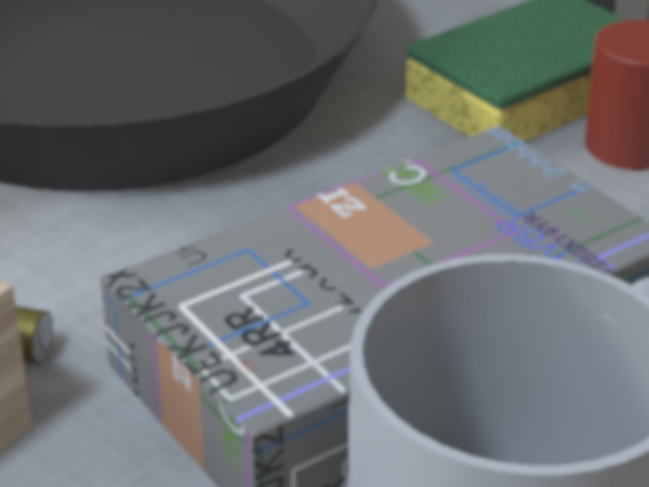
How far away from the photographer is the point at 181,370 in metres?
0.469

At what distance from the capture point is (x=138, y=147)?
584mm

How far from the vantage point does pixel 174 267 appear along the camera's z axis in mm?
505

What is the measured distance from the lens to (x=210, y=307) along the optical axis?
487mm

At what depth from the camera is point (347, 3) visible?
2.242 ft
